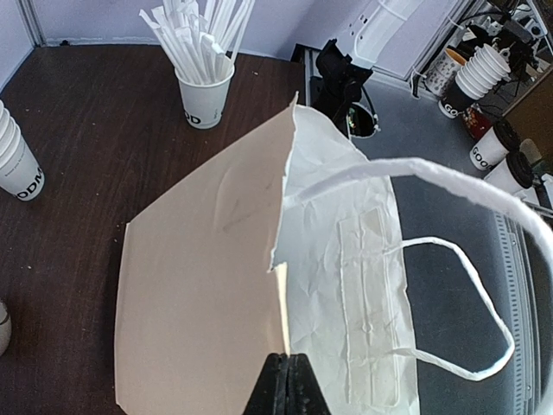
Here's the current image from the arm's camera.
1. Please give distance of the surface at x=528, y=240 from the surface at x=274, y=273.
0.770 m
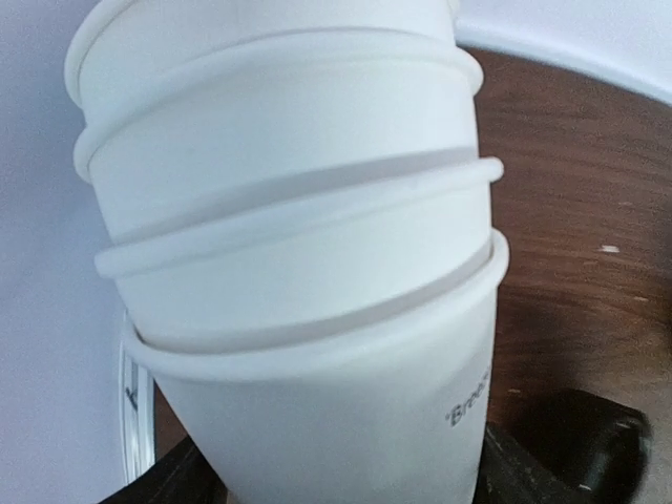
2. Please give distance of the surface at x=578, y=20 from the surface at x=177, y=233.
0.373 m
